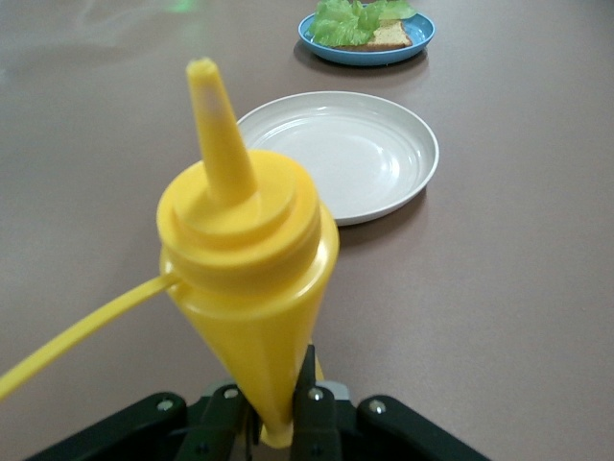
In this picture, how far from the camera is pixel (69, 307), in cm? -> 26.2 cm
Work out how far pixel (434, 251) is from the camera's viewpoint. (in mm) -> 282 mm
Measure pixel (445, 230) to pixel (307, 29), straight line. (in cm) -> 40.5 cm
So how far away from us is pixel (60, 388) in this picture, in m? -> 0.223 m
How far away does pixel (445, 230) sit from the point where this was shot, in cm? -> 29.6 cm
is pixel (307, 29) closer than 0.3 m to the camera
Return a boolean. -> false
